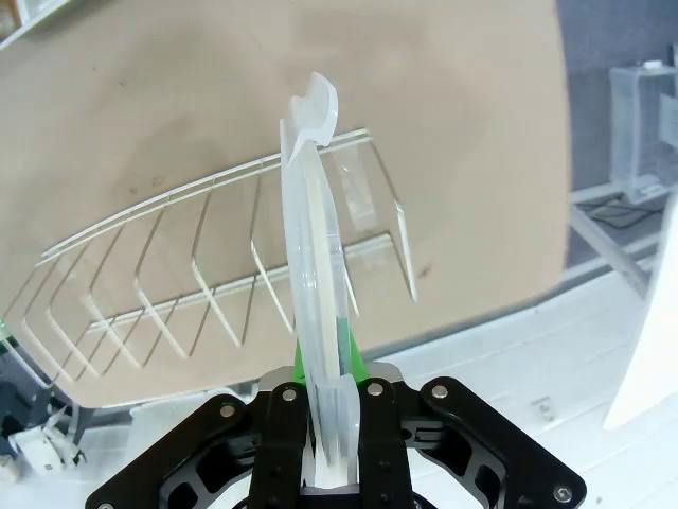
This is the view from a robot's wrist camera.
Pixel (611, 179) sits 129.0 centimetres from the camera.
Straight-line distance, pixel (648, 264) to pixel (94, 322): 214.0 centimetres.
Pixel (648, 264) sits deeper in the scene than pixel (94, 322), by 116.9 centimetres.
